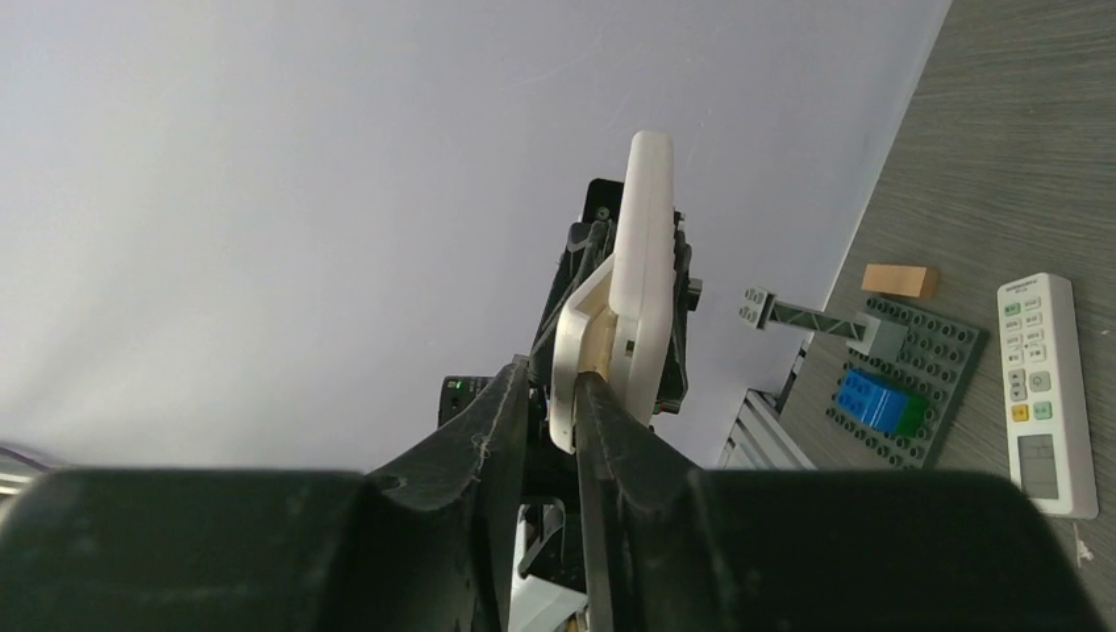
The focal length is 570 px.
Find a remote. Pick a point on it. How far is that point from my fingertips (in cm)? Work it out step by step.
Where the fingertips would meet: at (549, 382), depth: about 14.9 cm
Remote: at (1044, 385), depth: about 34.2 cm
Forward = object depth - fingertip depth = 34.2 - 14.9 = 19.3 cm
Right of the fingertips: about 29.7 cm
Down from the fingertips: about 2.4 cm
Straight-line distance = sqrt(forward^2 + right^2 + down^2) = sqrt(19.3^2 + 29.7^2 + 2.4^2) = 35.5 cm
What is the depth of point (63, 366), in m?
0.67
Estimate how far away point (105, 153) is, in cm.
59.1
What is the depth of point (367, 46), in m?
0.57
